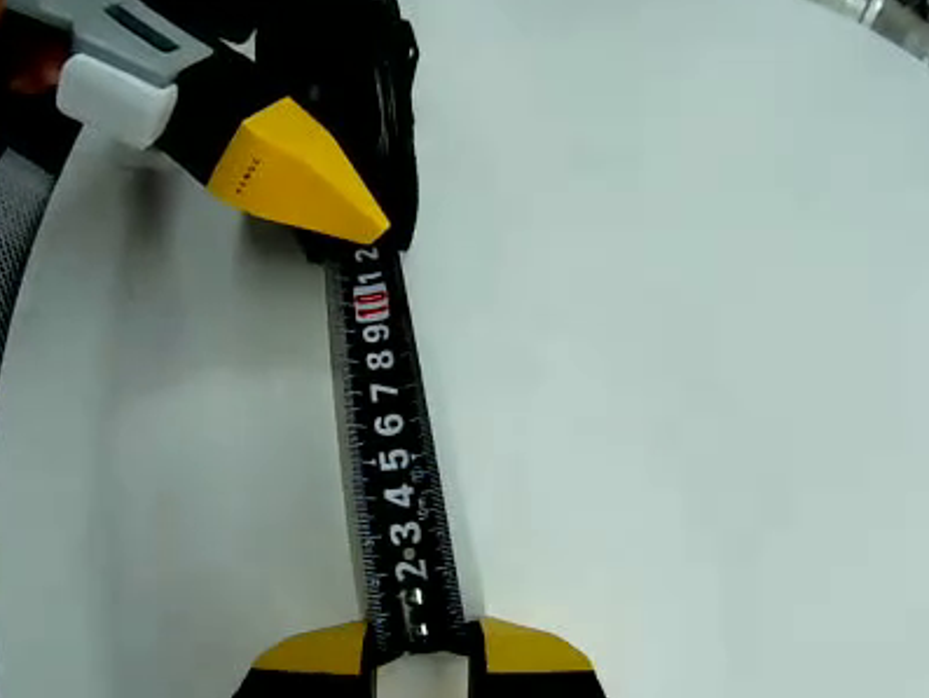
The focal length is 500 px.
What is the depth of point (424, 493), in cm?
11.7
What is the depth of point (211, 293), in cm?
16.5
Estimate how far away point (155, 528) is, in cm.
13.5
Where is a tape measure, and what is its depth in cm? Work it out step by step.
Position in the image: (401, 530)
Endpoints: (344, 458), (431, 443)
Size in the image = sqrt((431 - 344)^2 + (458 - 443)^2) = 88 px
Real size: about 2.2 cm
Distance from the camera = focal length * real size / size in the image = 500 * 2.2 / 88 = 12.5 cm
